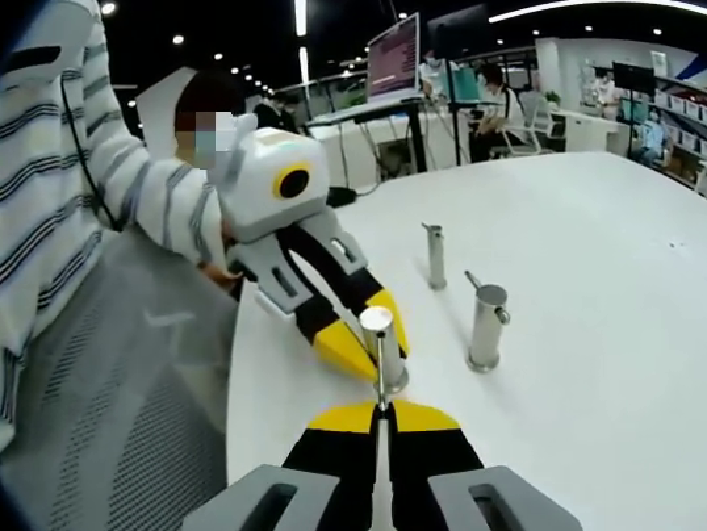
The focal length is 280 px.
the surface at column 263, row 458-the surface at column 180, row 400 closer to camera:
The surface at column 263, row 458
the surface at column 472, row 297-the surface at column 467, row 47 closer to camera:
The surface at column 472, row 297
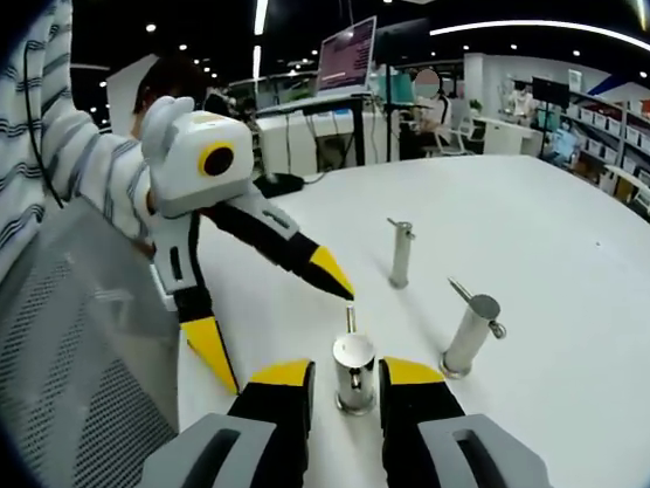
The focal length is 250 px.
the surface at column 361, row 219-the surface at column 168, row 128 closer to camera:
The surface at column 168, row 128
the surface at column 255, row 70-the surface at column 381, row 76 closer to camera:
The surface at column 381, row 76
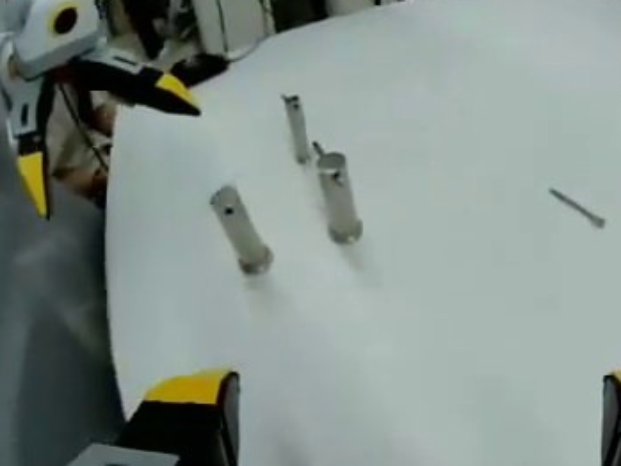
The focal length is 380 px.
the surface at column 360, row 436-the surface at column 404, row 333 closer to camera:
The surface at column 360, row 436
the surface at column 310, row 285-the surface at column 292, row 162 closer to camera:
The surface at column 310, row 285
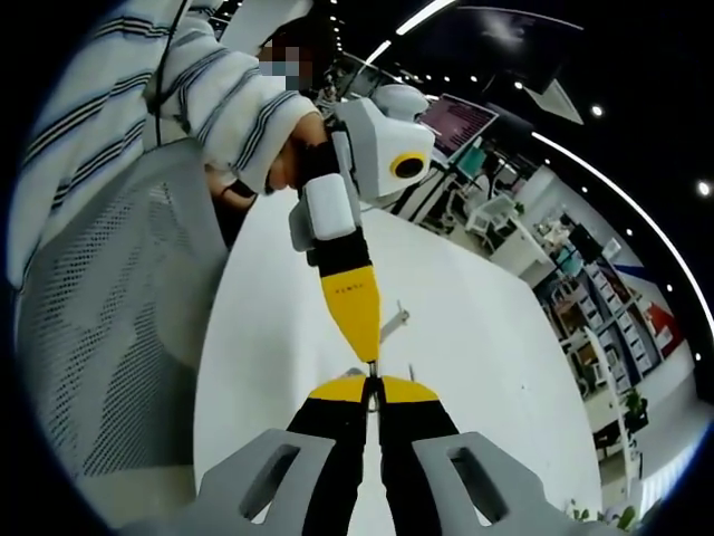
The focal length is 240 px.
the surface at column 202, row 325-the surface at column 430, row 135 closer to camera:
The surface at column 430, row 135
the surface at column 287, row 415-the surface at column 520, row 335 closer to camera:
The surface at column 287, row 415
